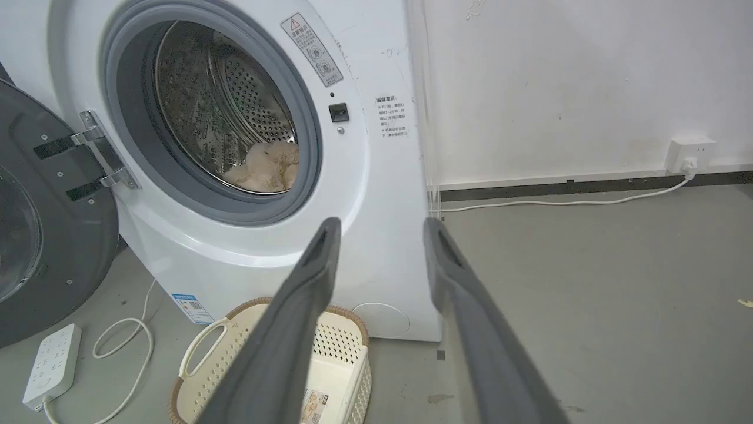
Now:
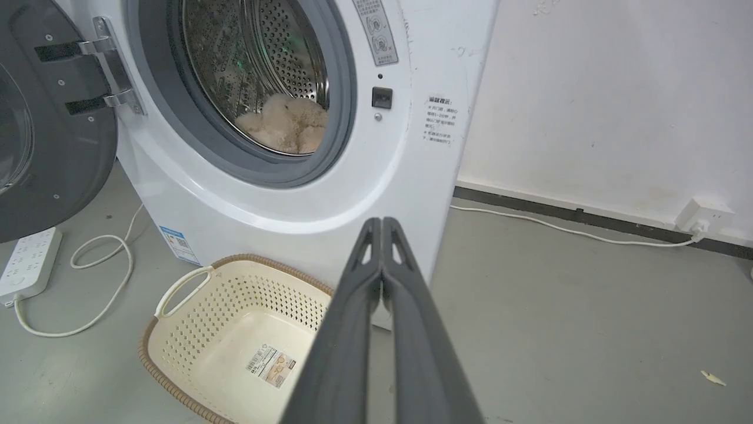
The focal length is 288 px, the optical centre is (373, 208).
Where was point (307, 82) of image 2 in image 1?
[284, 130]
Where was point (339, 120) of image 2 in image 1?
[308, 142]
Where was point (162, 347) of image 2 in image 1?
[192, 407]
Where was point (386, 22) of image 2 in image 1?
[323, 48]
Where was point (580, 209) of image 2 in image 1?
[570, 180]
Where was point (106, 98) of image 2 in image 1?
[101, 179]
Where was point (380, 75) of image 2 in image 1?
[332, 94]
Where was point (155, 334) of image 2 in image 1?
[182, 396]
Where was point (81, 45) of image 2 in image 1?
[73, 137]
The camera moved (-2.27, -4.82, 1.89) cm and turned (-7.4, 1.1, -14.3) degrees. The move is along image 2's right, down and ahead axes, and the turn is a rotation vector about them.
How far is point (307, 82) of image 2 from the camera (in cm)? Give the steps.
Same point in image 1: (284, 130)
Lens distortion: small
Corrected for the turn = (284, 130) rotated by (7.4, -1.1, 14.3) degrees = (301, 66)
Parallax in y = 66 - 82 = -16 px
Pixels from centre = 66 - 208 = -142 px
Depth = (focal length * move down - pixels from centre * move ahead) / parallax = (288 * (-4.82) - (-142) * 1.89) / (-16) = (-1388.16 - (-268.38)) / (-16) = -1119.78 / (-16) = 70.0 cm
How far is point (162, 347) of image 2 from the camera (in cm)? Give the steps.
Same point in image 1: (192, 407)
Lens distortion: small
Corrected for the turn = (192, 407) rotated by (7.4, -1.1, 14.3) degrees = (159, 312)
Parallax in y = 312 - 347 = -35 px
Pixels from centre = 312 - 208 = 104 px
Depth = (focal length * move down - pixels from centre * move ahead) / parallax = (288 * (-4.82) - 104 * 1.89) / (-35) = (-1388.16 - 196.56) / (-35) = -1584.72 / (-35) = 45.3 cm
